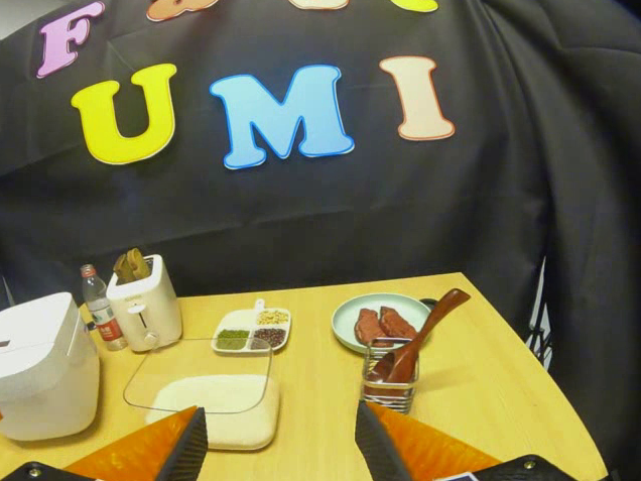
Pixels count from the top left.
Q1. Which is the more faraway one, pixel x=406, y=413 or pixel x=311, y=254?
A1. pixel x=311, y=254

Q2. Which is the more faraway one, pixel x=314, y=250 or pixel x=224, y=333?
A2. pixel x=314, y=250

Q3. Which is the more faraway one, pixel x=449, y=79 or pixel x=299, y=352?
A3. pixel x=449, y=79

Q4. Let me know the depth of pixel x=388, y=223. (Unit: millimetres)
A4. 894 millimeters

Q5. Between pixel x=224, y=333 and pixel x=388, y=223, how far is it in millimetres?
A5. 546 millimeters

